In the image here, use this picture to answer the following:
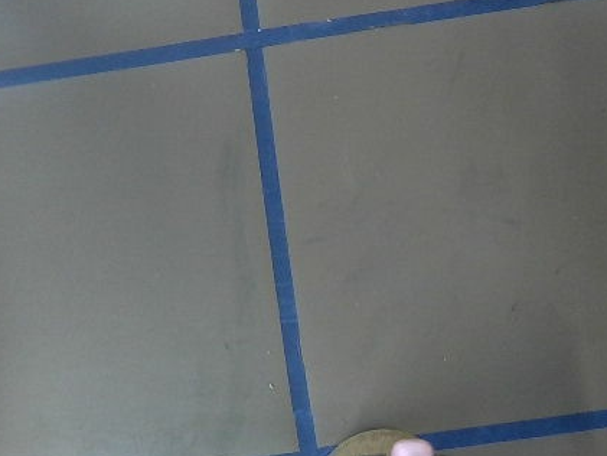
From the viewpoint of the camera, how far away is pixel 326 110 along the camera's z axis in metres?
0.38

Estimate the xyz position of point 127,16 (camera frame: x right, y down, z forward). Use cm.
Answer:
(-10.1, -12.1, 40.0)

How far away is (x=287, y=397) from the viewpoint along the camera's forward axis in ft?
1.21

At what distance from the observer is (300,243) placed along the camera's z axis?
14.84 inches

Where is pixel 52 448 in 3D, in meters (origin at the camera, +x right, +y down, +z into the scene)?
(-0.140, 0.123, 0.382)

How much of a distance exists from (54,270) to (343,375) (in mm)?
174

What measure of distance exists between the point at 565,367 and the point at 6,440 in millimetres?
314

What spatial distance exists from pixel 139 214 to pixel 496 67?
0.715ft

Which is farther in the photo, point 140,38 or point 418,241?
point 140,38

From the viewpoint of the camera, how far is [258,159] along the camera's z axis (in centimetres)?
38.4

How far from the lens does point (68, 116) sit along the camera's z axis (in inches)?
15.68

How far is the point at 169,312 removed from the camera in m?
0.38

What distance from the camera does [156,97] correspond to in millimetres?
394

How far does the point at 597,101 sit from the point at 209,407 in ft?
0.90

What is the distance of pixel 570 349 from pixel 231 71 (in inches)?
9.65

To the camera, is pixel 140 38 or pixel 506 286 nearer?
pixel 506 286

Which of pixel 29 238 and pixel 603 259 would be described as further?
pixel 29 238

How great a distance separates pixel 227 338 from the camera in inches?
14.83

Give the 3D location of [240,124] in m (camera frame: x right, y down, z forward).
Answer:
(-0.036, -0.058, 0.387)

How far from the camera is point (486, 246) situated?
365mm

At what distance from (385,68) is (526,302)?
15.3cm
